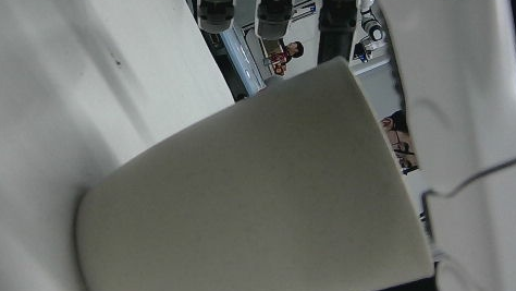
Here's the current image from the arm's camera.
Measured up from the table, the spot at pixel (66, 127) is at 0.0 centimeters.
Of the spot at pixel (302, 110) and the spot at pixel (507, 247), the spot at pixel (507, 247) is higher.
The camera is 9.1 centimeters above the table.
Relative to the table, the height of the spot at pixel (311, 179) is 8.4 centimeters.
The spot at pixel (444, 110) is 11.0 centimeters above the table.
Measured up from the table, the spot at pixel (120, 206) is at 2.2 centimeters.
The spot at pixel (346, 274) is 8.3 centimeters above the table.
